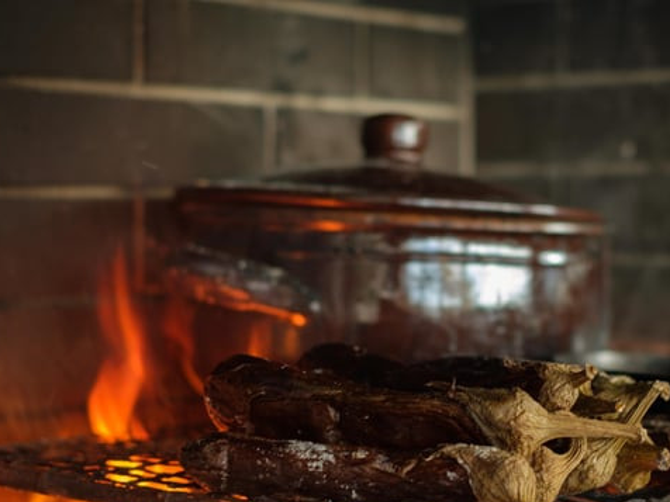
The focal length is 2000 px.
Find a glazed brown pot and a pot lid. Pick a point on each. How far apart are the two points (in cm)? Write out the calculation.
Glazed brown pot: at (397, 259), depth ≈ 128.8 cm
Pot lid: at (383, 186), depth ≈ 130.9 cm
Gap in the image plane ≈ 5.0 cm
Depth gap = 130.9 - 128.8 = 2.1 cm
Distance = √(gap in the image plane² + depth gap²) = √(5.0² + 2.1²) = 5.4 cm
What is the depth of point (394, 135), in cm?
137.5
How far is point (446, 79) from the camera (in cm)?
175.6
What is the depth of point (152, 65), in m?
1.479
